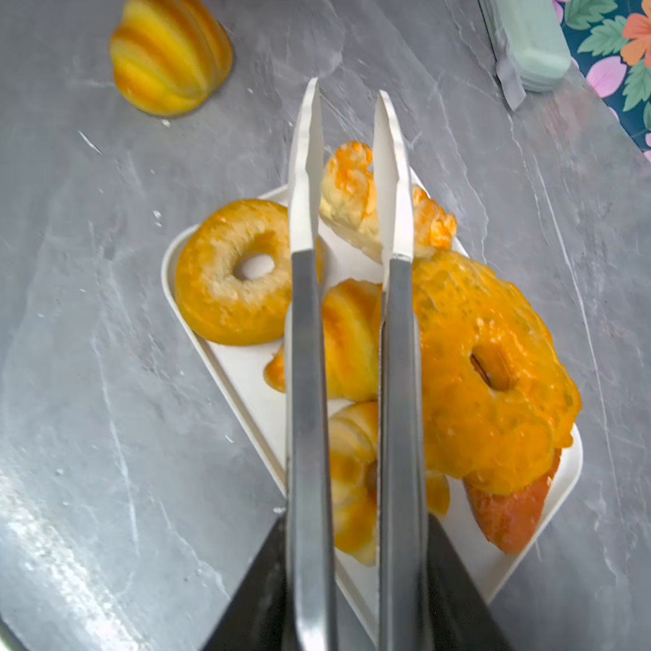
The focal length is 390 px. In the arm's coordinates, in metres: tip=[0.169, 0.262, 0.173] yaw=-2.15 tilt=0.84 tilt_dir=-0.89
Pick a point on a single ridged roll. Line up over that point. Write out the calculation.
Single ridged roll: pixel (169, 54)
Where the gripper would land: (265, 483)
Gap right in the picture ≈ -0.086 m
Gap up in the picture ≈ 0.256 m
Picture right, in the arm's axes = (cos(yaw), sin(yaw)) = (cos(-2.15), sin(-2.15)) = (-0.547, -0.837)
Picture up, in the arm's axes = (-sin(yaw), cos(yaw)) = (0.837, -0.547)
Move = gap right × picture right + gap up × picture up = -0.086 × (-0.547, -0.837) + 0.256 × (0.837, -0.547) = (0.261, -0.068) m
New position = tip + move = (0.169, 0.262) + (0.261, -0.068) = (0.430, 0.194) m
Distance to move = √(0.261² + (-0.068)²) = 0.270 m
Lined up already (within 0.02 m)? 0.270 ≥ 0.02, so no
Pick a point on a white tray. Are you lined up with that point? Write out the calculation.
White tray: pixel (249, 410)
Where the gripper would land: (265, 483)
Gap right in the picture ≈ -0.013 m
Gap up in the picture ≈ 0.042 m
Picture right, in the arm's axes = (cos(yaw), sin(yaw)) = (cos(-2.15), sin(-2.15)) = (-0.547, -0.837)
Picture up, in the arm's axes = (-sin(yaw), cos(yaw)) = (0.837, -0.547)
Move = gap right × picture right + gap up × picture up = -0.013 × (-0.547, -0.837) + 0.042 × (0.837, -0.547) = (0.042, -0.012) m
New position = tip + move = (0.169, 0.262) + (0.042, -0.012) = (0.211, 0.250) m
Distance to move = √(0.042² + (-0.012)²) = 0.044 m
Lined up (within 0.02 m)? 0.044 ≥ 0.02, so no
